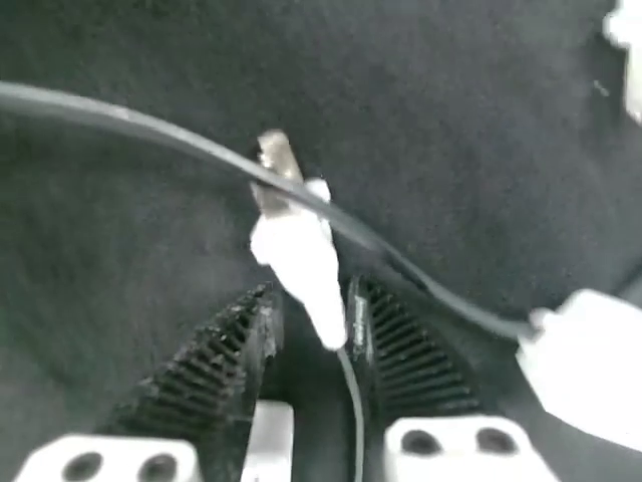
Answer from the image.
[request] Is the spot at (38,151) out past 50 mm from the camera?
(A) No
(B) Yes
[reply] (B)
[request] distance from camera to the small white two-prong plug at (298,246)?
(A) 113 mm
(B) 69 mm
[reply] (A)
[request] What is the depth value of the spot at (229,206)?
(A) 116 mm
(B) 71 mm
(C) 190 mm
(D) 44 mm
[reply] (A)
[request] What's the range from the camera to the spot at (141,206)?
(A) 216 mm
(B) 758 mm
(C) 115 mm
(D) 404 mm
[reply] (C)
